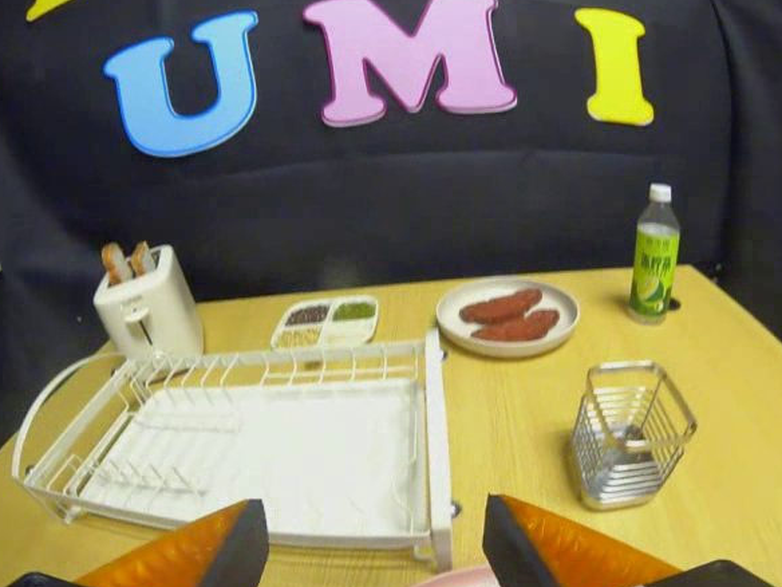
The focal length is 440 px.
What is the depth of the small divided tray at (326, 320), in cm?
69.6
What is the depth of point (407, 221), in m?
0.758
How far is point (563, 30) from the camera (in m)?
0.552
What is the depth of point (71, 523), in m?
0.345
